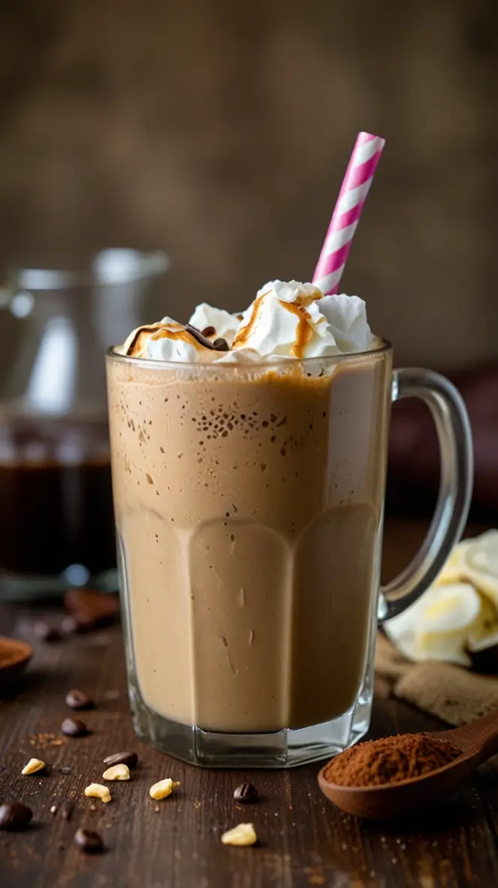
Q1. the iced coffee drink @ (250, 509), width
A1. 3.0 inches

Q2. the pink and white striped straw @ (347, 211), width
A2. 0.3 inches

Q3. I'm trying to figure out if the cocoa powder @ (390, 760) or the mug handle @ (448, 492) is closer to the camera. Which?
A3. the cocoa powder

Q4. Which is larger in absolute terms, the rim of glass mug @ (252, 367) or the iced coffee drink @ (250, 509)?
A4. the iced coffee drink

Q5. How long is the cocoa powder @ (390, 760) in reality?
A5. 1.5 inches

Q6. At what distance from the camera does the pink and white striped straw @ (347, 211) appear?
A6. 19.0 inches

